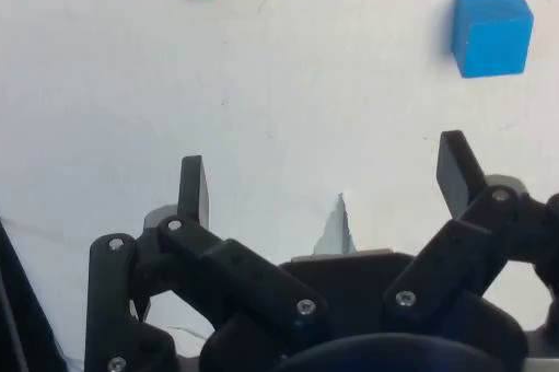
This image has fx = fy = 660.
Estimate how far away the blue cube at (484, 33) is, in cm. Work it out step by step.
Physical size ~ 6.8 cm
Edges: (450, 36), (532, 30)
Size in pixels = sqrt((532 - 450)**2 + (36 - 30)**2) = 82 px
Depth = focal length * physical size / size in pixels = 660 * 6.8 / 82 = 54.7 cm
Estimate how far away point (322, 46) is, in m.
0.578
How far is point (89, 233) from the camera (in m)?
0.751
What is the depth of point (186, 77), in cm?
60.2
